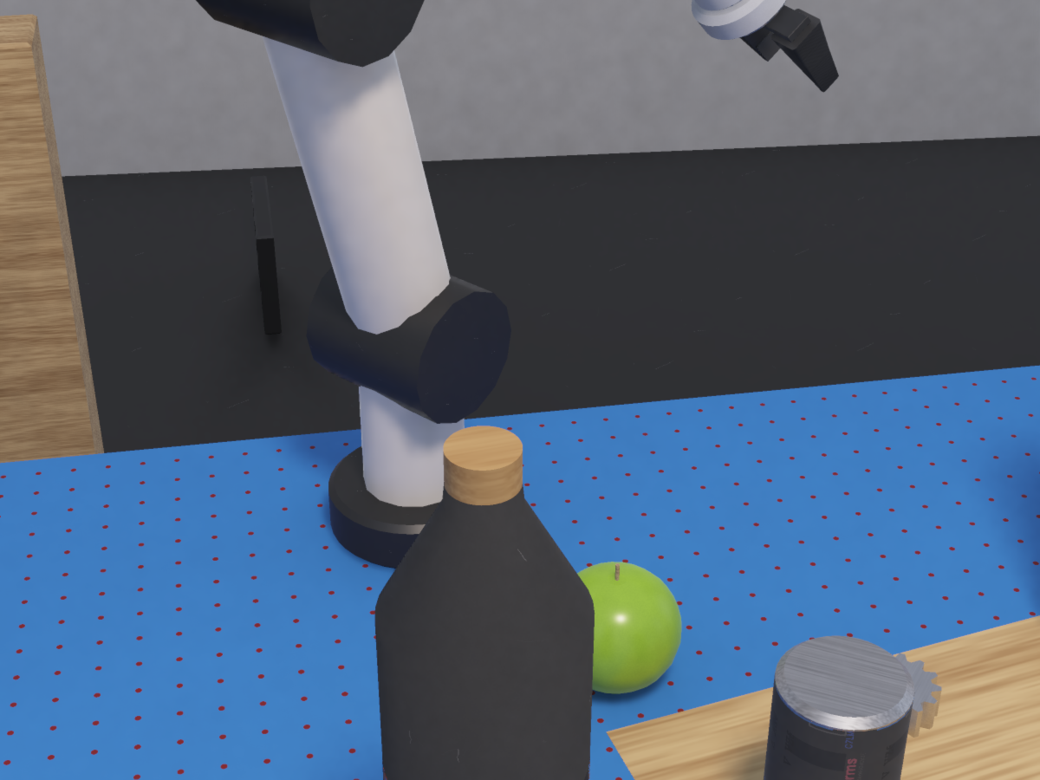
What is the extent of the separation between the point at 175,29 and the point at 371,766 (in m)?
2.868

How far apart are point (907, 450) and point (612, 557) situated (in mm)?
245

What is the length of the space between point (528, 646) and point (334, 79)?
1.193 ft

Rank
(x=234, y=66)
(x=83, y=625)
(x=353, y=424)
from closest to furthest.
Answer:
(x=83, y=625), (x=353, y=424), (x=234, y=66)

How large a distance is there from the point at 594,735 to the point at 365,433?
244 millimetres

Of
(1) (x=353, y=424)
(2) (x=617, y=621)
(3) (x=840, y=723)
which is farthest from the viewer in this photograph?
(1) (x=353, y=424)

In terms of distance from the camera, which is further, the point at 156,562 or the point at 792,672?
the point at 156,562

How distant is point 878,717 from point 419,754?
0.236m

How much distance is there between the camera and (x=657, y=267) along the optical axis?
3359 millimetres

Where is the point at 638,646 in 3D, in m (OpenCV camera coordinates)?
(0.065, 0.142, 0.943)

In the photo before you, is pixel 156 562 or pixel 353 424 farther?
pixel 353 424

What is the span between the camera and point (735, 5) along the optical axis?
48.48 inches

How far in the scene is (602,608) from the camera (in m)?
0.947

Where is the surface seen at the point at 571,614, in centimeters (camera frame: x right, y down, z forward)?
(2.0, 8.7, 66.4)

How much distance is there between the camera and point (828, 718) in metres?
0.793

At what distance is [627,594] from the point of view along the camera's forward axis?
37.46 inches

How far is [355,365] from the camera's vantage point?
1.028 m

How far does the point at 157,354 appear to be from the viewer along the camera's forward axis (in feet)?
10.077

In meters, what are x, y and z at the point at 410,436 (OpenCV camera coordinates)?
(-0.067, 0.028, 1.051)

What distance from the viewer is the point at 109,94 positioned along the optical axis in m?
3.621

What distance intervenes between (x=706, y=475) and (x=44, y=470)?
45.4cm

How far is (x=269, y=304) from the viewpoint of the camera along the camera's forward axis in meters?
3.097

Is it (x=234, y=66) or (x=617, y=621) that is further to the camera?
(x=234, y=66)
